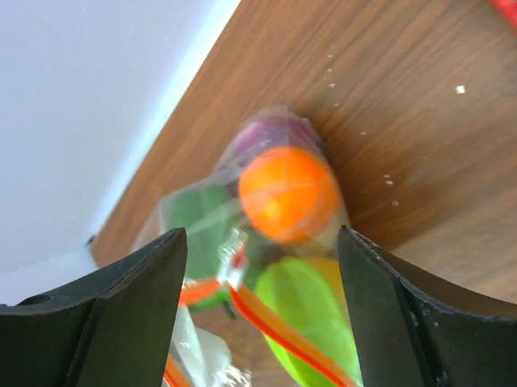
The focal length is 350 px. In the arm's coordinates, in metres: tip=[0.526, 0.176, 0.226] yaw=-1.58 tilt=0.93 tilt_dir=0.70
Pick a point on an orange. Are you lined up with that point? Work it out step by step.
Orange: at (289, 197)
Spot straight below the gripper: (419, 175)
Error right in the picture ~ -0.051 m
Error up in the picture ~ -0.007 m
Picture right, in the arm's axes = (cos(yaw), sin(yaw)) = (cos(-1.58), sin(-1.58)) = (-0.009, -1.000)
Picture up, in the arm's axes = (-sin(yaw), cos(yaw)) = (1.000, -0.009)
Move = error right * picture right + error up * picture up = -0.051 * (-0.009, -1.000) + (-0.007) * (1.000, -0.009) = (-0.007, 0.051) m
Target = tip + move = (0.526, 0.176) + (-0.007, 0.051) = (0.519, 0.227) m
Distance to move = sqrt((-0.007)**2 + 0.051**2) = 0.051 m
Lined up (within 0.02 m)? 0.051 >= 0.02, so no
